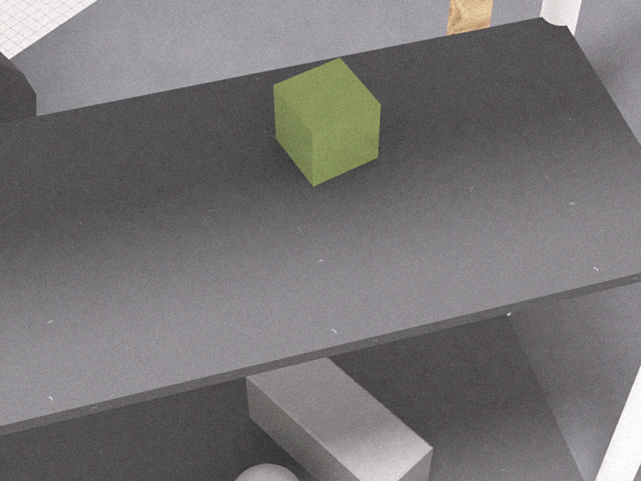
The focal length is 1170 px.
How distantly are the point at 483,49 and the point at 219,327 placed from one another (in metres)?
0.19

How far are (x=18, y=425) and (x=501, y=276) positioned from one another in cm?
19.3

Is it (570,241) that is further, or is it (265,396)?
(265,396)

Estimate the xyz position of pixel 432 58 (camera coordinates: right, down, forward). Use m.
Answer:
(0.052, -0.084, 0.541)

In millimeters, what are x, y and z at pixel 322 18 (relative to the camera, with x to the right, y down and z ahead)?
(2, -175, 925)

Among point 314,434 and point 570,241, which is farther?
point 314,434

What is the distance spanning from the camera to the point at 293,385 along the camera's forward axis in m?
0.65

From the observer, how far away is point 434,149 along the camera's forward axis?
0.51 meters

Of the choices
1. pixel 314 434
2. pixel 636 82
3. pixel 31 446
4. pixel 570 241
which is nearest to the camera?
pixel 570 241

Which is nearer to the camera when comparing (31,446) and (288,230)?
(288,230)

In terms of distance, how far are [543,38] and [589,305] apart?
25.5 centimetres

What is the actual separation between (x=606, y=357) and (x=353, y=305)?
1.061 feet

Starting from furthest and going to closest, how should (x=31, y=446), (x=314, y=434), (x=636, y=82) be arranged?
1. (x=636, y=82)
2. (x=31, y=446)
3. (x=314, y=434)

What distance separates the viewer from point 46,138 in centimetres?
51.1

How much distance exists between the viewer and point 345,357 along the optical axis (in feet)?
2.37

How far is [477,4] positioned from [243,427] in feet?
0.92

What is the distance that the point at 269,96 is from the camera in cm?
52.6

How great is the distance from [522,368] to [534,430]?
0.04 metres

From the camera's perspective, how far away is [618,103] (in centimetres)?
86.6

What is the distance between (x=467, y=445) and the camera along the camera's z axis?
2.243 feet

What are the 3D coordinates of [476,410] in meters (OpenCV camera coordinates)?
(0.093, 0.101, 0.698)

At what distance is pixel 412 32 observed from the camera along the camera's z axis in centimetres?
91.5

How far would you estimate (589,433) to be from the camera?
69.6 centimetres
